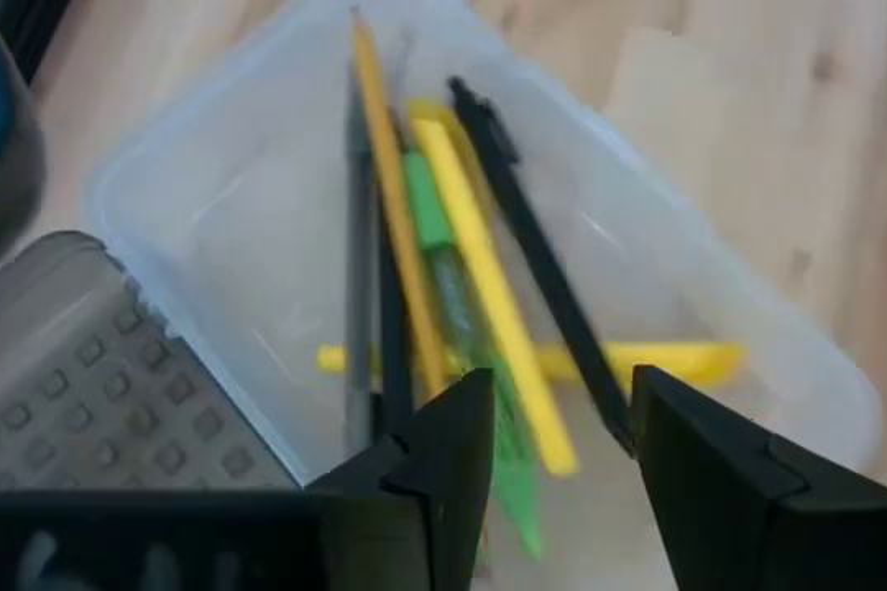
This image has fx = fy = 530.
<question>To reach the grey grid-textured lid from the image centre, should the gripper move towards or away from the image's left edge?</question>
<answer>towards</answer>
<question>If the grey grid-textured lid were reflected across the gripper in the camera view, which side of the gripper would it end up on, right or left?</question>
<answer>right</answer>
